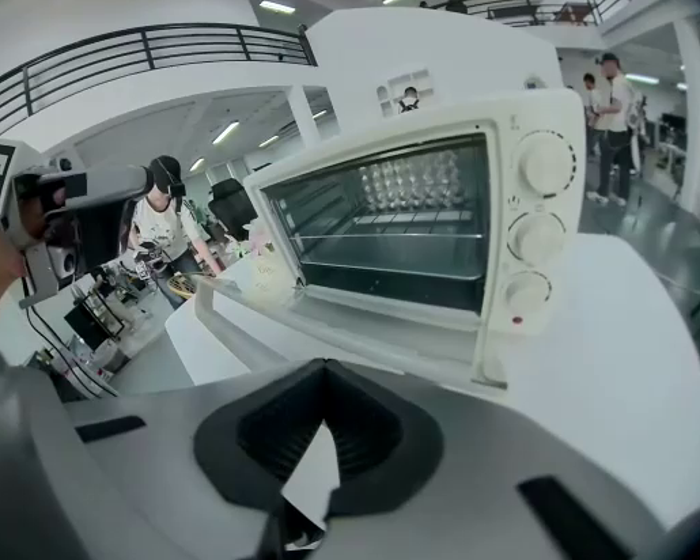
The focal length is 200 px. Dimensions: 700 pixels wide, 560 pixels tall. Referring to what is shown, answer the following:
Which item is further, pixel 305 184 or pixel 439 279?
pixel 305 184

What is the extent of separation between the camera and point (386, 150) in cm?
17.2

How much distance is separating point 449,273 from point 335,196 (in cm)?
31.8

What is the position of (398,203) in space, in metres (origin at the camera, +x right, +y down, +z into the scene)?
(0.114, -0.173, 0.446)

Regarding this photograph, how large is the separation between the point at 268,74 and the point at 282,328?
382.1cm

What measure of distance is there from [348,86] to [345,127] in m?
0.770

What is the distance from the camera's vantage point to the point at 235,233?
6.343 feet

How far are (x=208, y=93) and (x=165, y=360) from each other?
3376 millimetres

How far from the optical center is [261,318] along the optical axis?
42.1 cm

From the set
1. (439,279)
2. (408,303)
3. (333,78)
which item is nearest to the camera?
(439,279)

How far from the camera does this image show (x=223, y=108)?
8.400 ft

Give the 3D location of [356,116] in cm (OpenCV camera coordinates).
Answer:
(19.6, -297.0, 310.3)

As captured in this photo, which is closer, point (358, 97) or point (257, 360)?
point (257, 360)

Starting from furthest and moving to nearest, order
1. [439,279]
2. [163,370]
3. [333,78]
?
[333,78] → [163,370] → [439,279]

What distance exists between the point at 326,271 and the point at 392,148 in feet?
0.761

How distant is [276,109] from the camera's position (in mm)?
3751

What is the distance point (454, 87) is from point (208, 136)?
201.48 inches

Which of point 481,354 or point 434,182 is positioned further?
point 434,182

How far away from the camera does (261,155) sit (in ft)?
21.100

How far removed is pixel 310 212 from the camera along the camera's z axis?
0.396 meters

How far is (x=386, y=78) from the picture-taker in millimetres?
2421

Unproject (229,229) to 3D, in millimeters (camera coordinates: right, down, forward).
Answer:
(-1266, -527, 1889)

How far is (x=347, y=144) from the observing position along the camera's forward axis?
180mm
